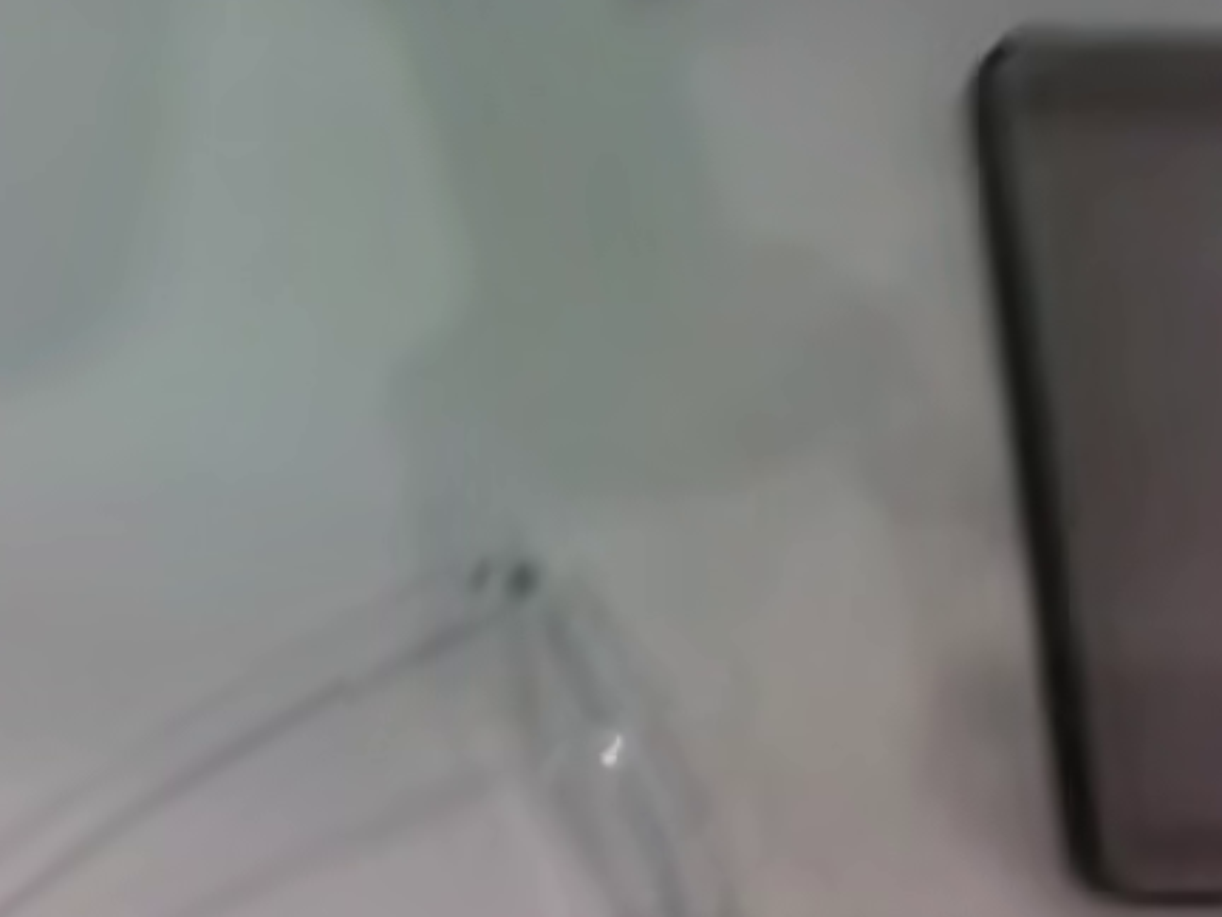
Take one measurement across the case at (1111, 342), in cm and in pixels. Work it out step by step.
Real size: about 17.2 cm
Edges: (1111, 32), (1111, 895)
Size in pixels = 895 - 32 = 863 px
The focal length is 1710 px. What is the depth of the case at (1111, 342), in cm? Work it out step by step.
Depth = focal length * real size / size in pixels = 1710 * 17.2 / 863 = 34.1 cm
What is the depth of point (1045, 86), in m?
0.36
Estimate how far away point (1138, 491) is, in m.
0.33
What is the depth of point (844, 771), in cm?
31.3
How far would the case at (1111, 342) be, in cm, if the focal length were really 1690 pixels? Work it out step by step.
Depth = focal length * real size / size in pixels = 1690 * 17.2 / 863 = 33.7 cm
